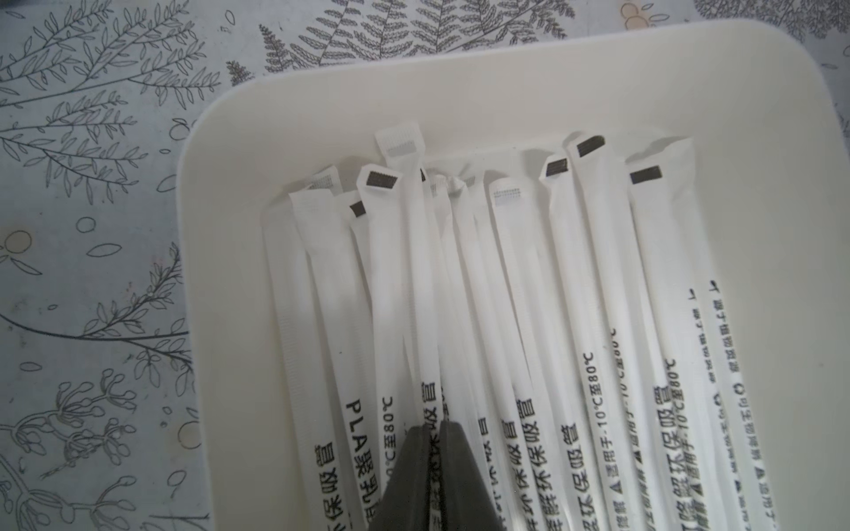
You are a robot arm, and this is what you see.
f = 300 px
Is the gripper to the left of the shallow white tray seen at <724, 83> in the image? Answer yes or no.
Yes.
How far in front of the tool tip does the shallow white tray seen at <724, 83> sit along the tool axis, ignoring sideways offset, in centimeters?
Approximately 5.6 centimeters.
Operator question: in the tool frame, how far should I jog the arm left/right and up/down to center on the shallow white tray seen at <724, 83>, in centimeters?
Right 10.1 centimeters, up 9.5 centimeters.
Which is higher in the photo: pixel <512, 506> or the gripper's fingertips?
The gripper's fingertips.
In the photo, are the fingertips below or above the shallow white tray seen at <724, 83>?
Below.
